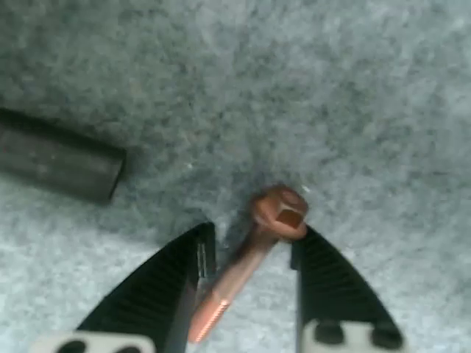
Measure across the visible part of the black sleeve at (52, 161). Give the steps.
Actual size ≈ 1.6 cm
Endpoints: (44, 185), (65, 128)
Size in the image = √((65 − 44)² + (185 − 128)²) = 61 px
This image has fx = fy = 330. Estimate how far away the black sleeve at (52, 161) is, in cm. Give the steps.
Distance from the camera = focal length × actual size ÷ size in the image = 330 × 1.6 ÷ 61 = 8.7 cm
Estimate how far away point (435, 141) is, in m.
0.114
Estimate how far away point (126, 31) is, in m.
0.088
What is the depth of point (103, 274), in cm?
12.2
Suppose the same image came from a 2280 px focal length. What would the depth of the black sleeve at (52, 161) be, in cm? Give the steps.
Distance from the camera = focal length × actual size ÷ size in the image = 2280 × 1.6 ÷ 61 = 59.8 cm
